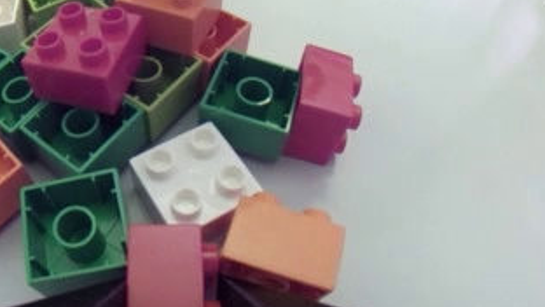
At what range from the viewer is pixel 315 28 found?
0.671 feet

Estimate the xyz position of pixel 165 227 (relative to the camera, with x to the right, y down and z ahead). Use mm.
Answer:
(-26, 18, 92)

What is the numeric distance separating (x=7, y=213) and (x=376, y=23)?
210 mm

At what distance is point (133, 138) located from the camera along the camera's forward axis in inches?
5.09

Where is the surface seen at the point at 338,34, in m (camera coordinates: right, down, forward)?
(0.037, -0.064, 0.206)

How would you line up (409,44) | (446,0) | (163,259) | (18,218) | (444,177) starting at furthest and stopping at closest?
1. (446,0)
2. (409,44)
3. (444,177)
4. (18,218)
5. (163,259)

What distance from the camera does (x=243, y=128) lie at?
13.6 centimetres

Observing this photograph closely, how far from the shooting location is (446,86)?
0.204 metres

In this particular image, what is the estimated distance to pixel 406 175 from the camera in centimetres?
16.4

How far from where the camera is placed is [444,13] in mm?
251

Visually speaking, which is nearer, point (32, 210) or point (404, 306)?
point (32, 210)

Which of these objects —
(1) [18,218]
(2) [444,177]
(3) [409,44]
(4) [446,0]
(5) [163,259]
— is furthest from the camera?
(4) [446,0]

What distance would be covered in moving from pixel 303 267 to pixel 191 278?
29 millimetres

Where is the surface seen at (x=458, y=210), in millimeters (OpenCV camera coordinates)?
(83, 23, 160)

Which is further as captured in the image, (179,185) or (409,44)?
(409,44)

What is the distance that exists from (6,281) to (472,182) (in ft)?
0.647

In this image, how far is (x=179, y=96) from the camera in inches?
5.51

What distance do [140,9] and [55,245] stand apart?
0.086 metres

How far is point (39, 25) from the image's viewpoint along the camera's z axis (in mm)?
152

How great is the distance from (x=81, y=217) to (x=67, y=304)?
0.157 feet

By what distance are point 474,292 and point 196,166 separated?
4.79 inches

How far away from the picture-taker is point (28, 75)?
0.359 feet
